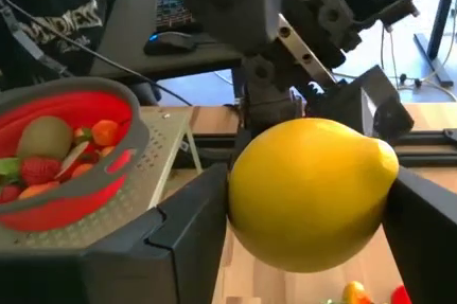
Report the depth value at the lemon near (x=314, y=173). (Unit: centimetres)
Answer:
It's 7.9 cm away.
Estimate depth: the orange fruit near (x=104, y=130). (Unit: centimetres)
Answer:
Approximately 39.2 cm.
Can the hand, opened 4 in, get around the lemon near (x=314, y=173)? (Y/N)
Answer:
Y
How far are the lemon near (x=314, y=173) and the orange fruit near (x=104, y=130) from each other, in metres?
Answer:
My estimate is 0.374 m.
